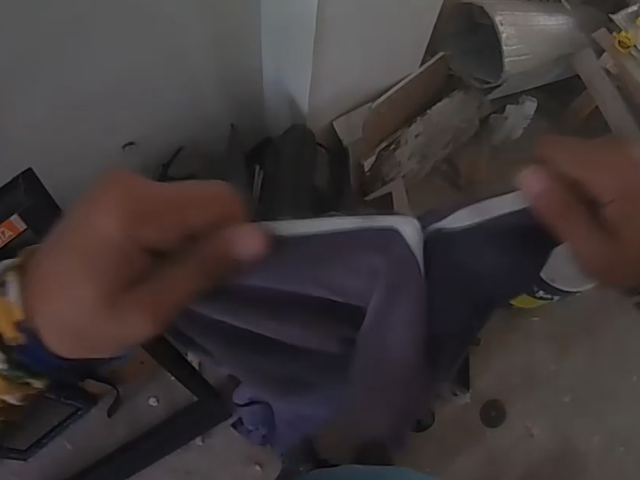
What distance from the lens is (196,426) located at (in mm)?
1323

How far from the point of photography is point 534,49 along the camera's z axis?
1.40 m

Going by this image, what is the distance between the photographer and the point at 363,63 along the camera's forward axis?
1003 millimetres

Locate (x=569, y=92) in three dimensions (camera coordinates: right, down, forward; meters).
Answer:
(1.093, -0.674, 1.820)

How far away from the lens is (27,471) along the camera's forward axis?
1.29 m

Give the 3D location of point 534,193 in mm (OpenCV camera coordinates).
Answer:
(104, -24, 212)

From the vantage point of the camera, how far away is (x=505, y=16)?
1.27m

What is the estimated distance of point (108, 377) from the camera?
1.25 meters

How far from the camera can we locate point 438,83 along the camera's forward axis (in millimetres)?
1479

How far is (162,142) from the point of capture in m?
1.21

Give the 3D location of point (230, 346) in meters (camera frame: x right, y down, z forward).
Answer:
(-0.057, 0.067, 0.290)

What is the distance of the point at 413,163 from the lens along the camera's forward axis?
5.070 feet
